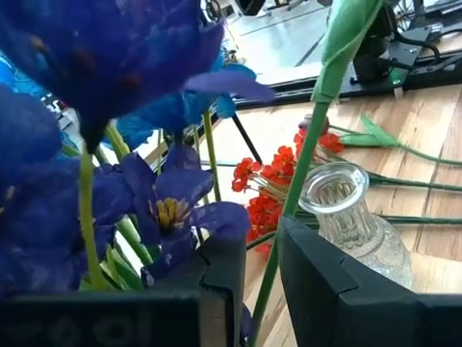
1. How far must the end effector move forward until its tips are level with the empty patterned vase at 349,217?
8.7 cm.
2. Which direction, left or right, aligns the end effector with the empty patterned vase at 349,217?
Right.
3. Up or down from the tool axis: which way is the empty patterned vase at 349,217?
Down.
